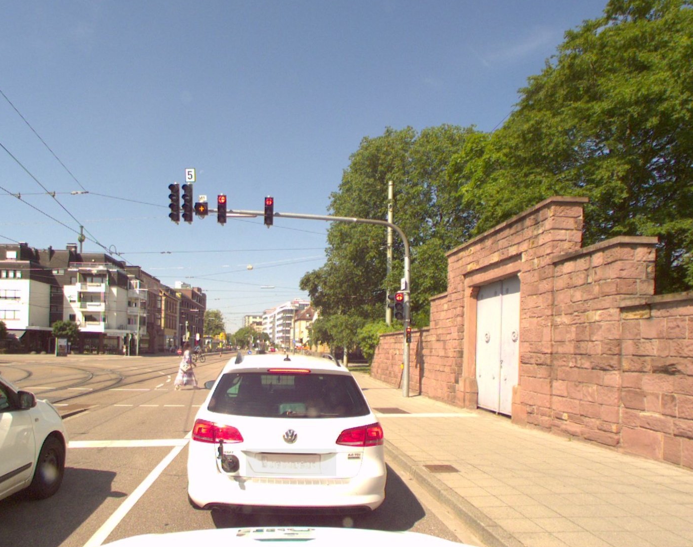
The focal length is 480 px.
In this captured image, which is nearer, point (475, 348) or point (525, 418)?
point (525, 418)

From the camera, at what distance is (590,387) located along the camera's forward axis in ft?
24.5

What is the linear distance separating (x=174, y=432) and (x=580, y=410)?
21.0 ft

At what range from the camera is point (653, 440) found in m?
6.35

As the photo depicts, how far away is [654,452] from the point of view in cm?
630

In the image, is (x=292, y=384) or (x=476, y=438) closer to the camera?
(x=292, y=384)

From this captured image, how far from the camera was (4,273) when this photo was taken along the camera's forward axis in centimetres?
5927

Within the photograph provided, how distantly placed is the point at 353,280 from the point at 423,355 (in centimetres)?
1168

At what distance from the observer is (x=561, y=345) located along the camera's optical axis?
8310 mm

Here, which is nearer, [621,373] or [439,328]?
[621,373]

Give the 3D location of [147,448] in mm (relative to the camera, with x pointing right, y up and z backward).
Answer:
(-2878, -2477, -6361)

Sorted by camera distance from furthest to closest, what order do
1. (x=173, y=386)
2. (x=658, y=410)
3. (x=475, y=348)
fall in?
(x=173, y=386) → (x=475, y=348) → (x=658, y=410)

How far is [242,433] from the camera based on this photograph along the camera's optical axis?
11.7 ft

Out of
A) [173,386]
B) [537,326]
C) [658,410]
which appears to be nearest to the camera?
[658,410]

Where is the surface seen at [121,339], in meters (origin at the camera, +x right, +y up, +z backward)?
(-34.26, -9.58, -68.28)

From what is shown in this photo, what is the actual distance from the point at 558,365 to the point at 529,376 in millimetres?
845

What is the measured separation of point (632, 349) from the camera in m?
6.87

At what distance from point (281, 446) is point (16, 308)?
70.6 meters

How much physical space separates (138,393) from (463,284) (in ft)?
33.1

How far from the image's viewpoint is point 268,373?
3900 mm

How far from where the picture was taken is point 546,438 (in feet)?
25.2

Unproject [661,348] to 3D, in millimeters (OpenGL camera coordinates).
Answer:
(3704, -939, -6405)

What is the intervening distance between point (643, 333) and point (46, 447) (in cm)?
714
